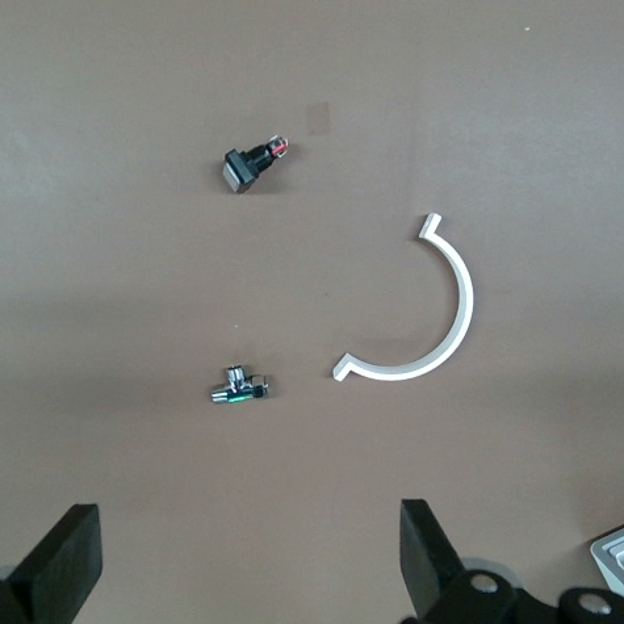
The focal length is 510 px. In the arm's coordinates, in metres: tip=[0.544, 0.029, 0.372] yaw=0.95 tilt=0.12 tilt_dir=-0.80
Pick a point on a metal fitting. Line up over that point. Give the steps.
Metal fitting: pixel (242, 388)
Spot straight below the gripper: (282, 308)
Offset right in the picture ~ -0.044 m
Offset up in the picture ~ -0.083 m
Picture right, in the arm's axes = (cos(yaw), sin(yaw)) = (cos(0.95), sin(0.95)) = (0.582, 0.813)
Picture up, in the arm's axes = (-sin(yaw), cos(yaw)) = (-0.813, 0.582)
Move = offset right * picture right + offset up * picture up = -0.044 * (0.582, 0.813) + (-0.083) * (-0.813, 0.582) = (0.042, -0.084) m
New position = tip + move = (0.544, 0.029) + (0.042, -0.084) = (0.586, -0.055) m
Distance to move = sqrt(0.042**2 + (-0.084)**2) = 0.094 m
Lined up already (within 0.02 m)? 0.094 >= 0.02, so no
